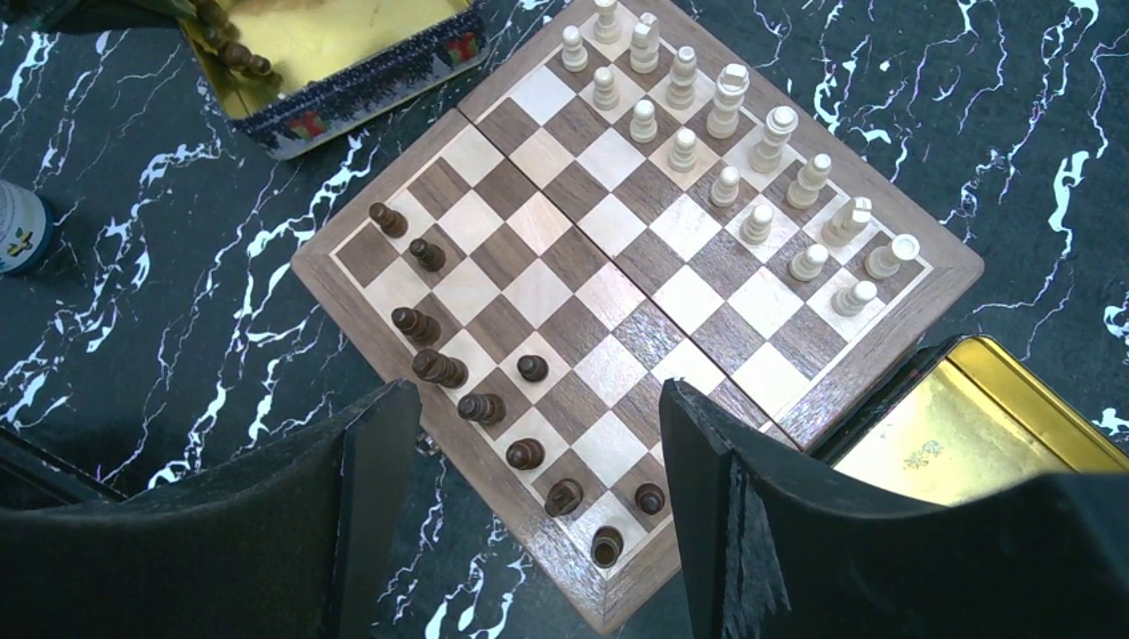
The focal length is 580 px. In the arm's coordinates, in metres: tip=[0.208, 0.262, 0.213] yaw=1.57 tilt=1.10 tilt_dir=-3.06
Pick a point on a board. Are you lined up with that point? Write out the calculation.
Board: pixel (601, 276)
Where the gripper would land if lowered vertically: (598, 425)
Gap right in the image ~ 0.004 m
Gap up in the image ~ 0.084 m
Image right, in the arm's axes = (cos(yaw), sin(yaw)) = (cos(1.57), sin(1.57)) = (0.001, 1.000)
Image up, in the arm's axes = (-sin(yaw), cos(yaw)) = (-1.000, 0.001)
Move = gap right * image right + gap up * image up = 0.004 * (0.001, 1.000) + 0.084 * (-1.000, 0.001) = (-0.084, 0.004) m
Target = tip + move = (0.208, 0.262) + (-0.084, 0.004) = (0.124, 0.266) m
Distance to move = sqrt((-0.084)**2 + 0.004**2) = 0.084 m
Lined up (within 0.02 m)? 0.084 >= 0.02, so no
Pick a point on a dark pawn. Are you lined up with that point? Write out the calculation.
Dark pawn: pixel (417, 325)
Where the gripper would land if lowered vertically: (598, 425)
Gap right in the image ~ -0.093 m
Gap up in the image ~ 0.053 m
Image right, in the arm's axes = (cos(yaw), sin(yaw)) = (cos(1.57), sin(1.57)) = (0.001, 1.000)
Image up, in the arm's axes = (-sin(yaw), cos(yaw)) = (-1.000, 0.001)
Move = gap right * image right + gap up * image up = -0.093 * (0.001, 1.000) + 0.053 * (-1.000, 0.001) = (-0.053, -0.093) m
Target = tip + move = (0.208, 0.262) + (-0.053, -0.093) = (0.155, 0.169) m
Distance to move = sqrt((-0.053)**2 + (-0.093)**2) = 0.107 m
Lined up (within 0.02 m)? 0.107 >= 0.02, so no
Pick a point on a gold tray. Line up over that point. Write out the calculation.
Gold tray: pixel (981, 431)
Where the gripper would land if lowered vertically: (598, 425)
Gap right in the image ~ 0.206 m
Gap up in the image ~ -0.007 m
Image right, in the arm's axes = (cos(yaw), sin(yaw)) = (cos(1.57), sin(1.57)) = (0.001, 1.000)
Image up, in the arm's axes = (-sin(yaw), cos(yaw)) = (-1.000, 0.001)
Move = gap right * image right + gap up * image up = 0.206 * (0.001, 1.000) + (-0.007) * (-1.000, 0.001) = (0.007, 0.206) m
Target = tip + move = (0.208, 0.262) + (0.007, 0.206) = (0.215, 0.468) m
Distance to move = sqrt(0.007**2 + 0.206**2) = 0.206 m
Lined up already (within 0.02 m)? 0.206 >= 0.02, so no
